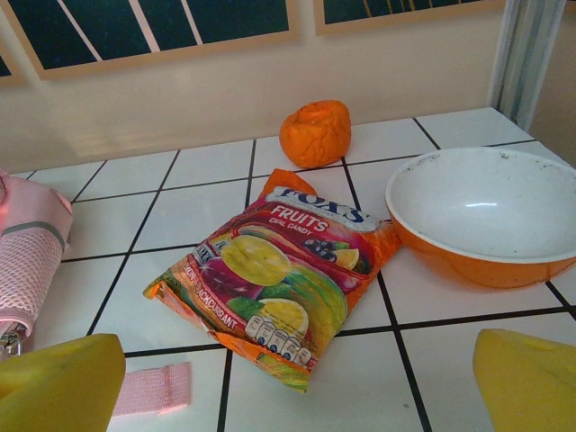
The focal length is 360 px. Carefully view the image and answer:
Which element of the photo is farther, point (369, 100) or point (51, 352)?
point (369, 100)

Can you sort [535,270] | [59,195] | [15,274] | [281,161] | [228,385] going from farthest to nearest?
1. [281,161]
2. [59,195]
3. [15,274]
4. [228,385]
5. [535,270]

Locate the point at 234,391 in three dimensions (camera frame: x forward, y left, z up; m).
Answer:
(0.193, 0.029, -0.094)

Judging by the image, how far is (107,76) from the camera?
0.441 m

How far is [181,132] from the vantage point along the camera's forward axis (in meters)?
0.484

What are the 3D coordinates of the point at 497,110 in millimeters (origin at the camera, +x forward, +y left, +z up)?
(463, -276, 144)

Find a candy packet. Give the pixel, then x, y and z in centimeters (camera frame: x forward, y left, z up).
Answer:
(274, 274), at (21.3, 0.8, -3.3)

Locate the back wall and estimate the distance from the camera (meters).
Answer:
(181, 100), 0.460 meters

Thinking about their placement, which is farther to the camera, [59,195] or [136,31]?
[136,31]

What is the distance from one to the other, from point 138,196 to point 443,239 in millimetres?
302

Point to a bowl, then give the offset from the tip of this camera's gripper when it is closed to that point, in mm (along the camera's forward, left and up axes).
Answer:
[481, 211], offset (159, -136, 40)

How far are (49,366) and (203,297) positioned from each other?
14.4 cm

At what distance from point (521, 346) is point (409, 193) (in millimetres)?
183

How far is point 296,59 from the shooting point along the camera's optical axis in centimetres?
43.6

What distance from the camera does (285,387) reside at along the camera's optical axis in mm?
191

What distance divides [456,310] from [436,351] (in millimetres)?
32

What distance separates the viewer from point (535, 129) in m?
0.427

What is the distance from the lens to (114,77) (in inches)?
17.43

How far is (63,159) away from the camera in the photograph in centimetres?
50.1

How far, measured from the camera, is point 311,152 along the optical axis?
0.355 metres
